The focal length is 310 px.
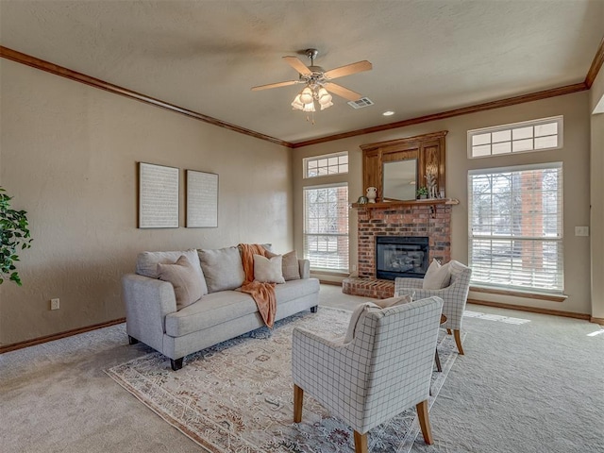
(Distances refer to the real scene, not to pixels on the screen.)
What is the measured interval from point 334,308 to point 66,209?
3481 mm

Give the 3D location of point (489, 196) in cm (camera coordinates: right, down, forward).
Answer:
(274, -43, 454)

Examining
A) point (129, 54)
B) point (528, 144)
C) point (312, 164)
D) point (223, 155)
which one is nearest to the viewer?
point (129, 54)

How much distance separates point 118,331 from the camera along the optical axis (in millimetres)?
3510

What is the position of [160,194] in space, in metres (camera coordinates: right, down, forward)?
(-1.93, -0.43, 4.25)

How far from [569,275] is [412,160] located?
103 inches

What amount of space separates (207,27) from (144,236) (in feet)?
8.66

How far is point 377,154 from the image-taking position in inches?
219

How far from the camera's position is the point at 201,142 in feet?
15.9

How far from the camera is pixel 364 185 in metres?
5.71

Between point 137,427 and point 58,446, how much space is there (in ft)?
1.26

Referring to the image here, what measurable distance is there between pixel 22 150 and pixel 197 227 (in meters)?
2.18

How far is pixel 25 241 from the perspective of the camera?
121 inches

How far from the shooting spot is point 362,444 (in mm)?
1488

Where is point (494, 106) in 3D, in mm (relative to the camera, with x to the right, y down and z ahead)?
(2756, -1719, 4438)

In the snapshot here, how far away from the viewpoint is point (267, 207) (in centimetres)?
603

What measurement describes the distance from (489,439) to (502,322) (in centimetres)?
245

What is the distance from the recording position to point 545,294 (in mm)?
4082

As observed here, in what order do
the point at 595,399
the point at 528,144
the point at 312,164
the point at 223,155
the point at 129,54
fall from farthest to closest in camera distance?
the point at 312,164, the point at 223,155, the point at 528,144, the point at 129,54, the point at 595,399

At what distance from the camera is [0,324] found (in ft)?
9.71

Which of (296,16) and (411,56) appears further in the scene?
(411,56)

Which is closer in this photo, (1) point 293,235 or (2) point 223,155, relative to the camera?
(2) point 223,155
